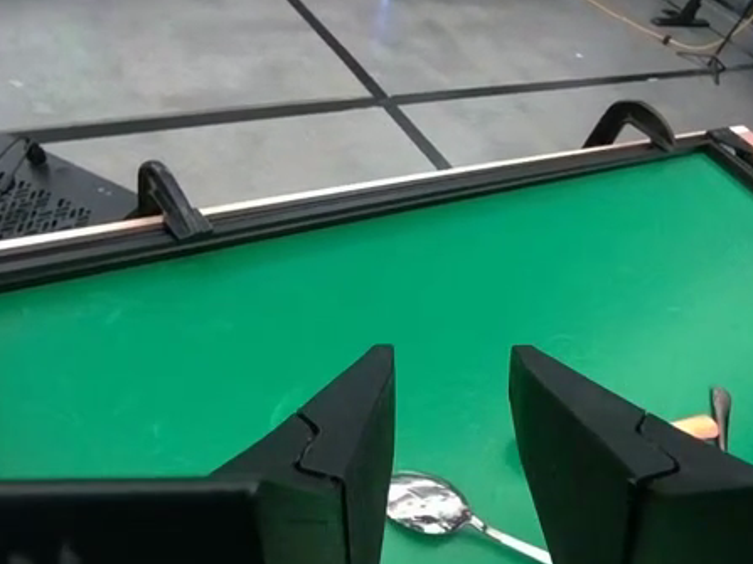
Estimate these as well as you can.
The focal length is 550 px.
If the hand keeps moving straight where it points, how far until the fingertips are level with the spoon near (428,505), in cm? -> 15 centimetres forward.
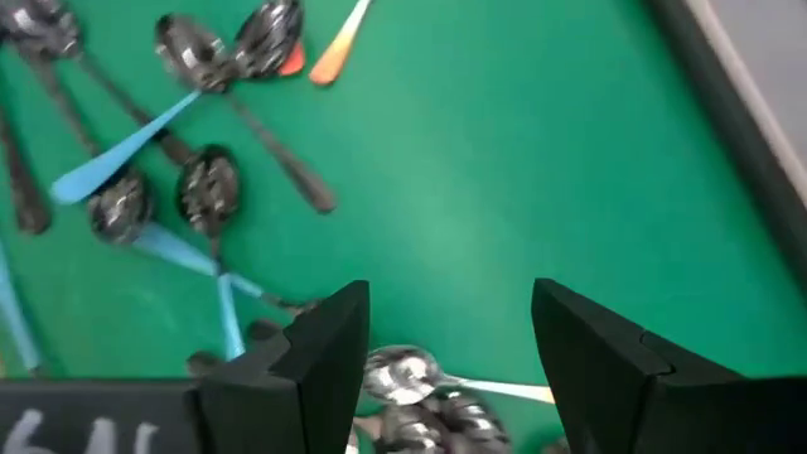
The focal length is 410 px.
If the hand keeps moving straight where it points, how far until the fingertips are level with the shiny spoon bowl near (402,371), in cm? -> 10 centimetres forward.
